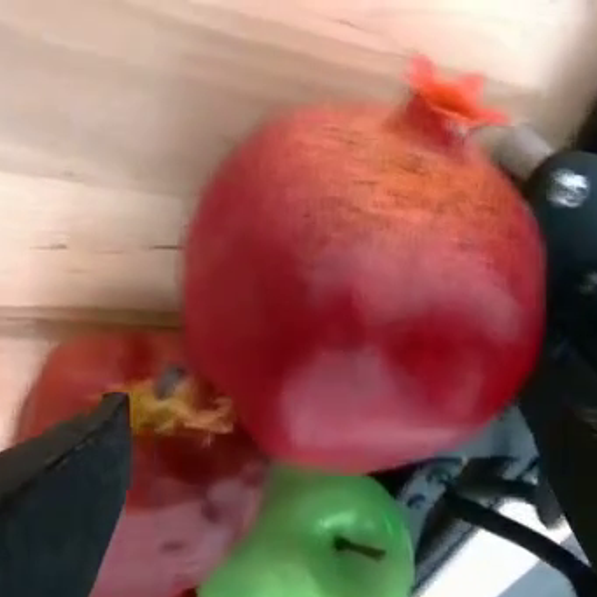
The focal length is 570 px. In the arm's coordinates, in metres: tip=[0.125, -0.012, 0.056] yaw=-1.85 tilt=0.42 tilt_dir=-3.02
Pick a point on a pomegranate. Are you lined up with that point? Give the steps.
Pomegranate: at (366, 287)
Going straight down, the gripper lands at: (346, 414)
Gap right in the picture: about 0.005 m
Gap up in the picture: about 0.024 m
Picture right, in the arm's axes = (cos(yaw), sin(yaw)) = (cos(-1.85), sin(-1.85)) = (-0.276, -0.961)
Picture up, in the arm's axes = (-sin(yaw), cos(yaw)) = (0.961, -0.276)
Move = gap right * picture right + gap up * picture up = 0.005 * (-0.276, -0.961) + 0.024 * (0.961, -0.276) = (0.022, -0.011) m
New position = tip + move = (0.125, -0.012) + (0.022, -0.011) = (0.147, -0.023) m
Length of the move = sqrt(0.022^2 + (-0.011)^2) = 0.025 m
Lined up (within 0.02 m)? 0.025 >= 0.02, so no
